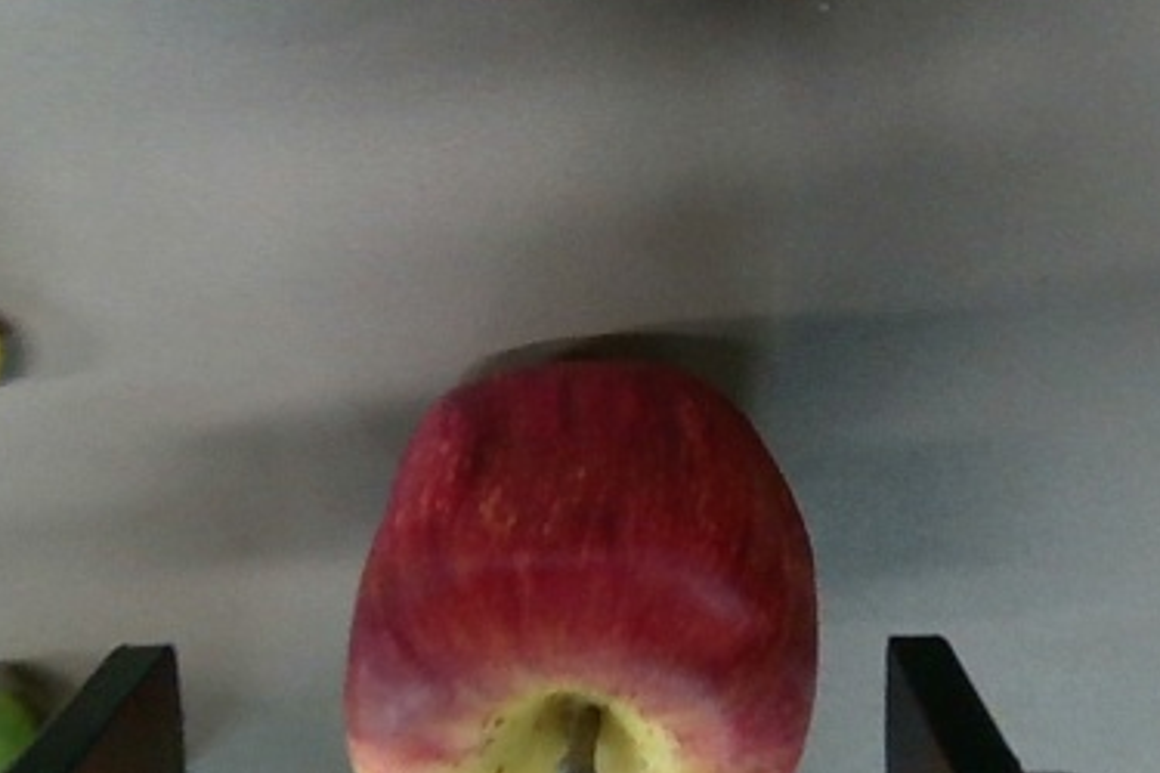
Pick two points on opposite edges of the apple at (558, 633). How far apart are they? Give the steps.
Real size ≈ 6.4 cm
Edge pixels: (351, 633), (818, 633)
Apparent size = 818 − 351 = 467 px
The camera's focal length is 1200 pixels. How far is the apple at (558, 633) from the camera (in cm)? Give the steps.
Depth = focal length × real size ÷ apparent size = 1200 × 6.4 ÷ 467 = 16.4 cm
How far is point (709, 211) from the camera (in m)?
0.187
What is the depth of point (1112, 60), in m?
0.175
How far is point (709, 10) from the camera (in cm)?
17.4
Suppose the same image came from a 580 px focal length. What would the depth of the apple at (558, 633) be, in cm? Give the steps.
Depth = focal length × real size ÷ apparent size = 580 × 6.4 ÷ 467 = 7.9 cm
